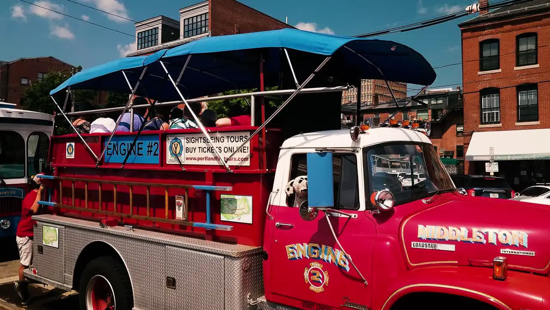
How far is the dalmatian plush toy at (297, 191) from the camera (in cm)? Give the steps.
Endpoints: (297, 176), (297, 207)
True size ≈ 28.8 cm
Size in pixels = 207 - 176 = 31 px
Focal length ≈ 430 px
Distance = focal length · true size / size in pixels = 430 · 28.8 / 31 = 399.5 cm
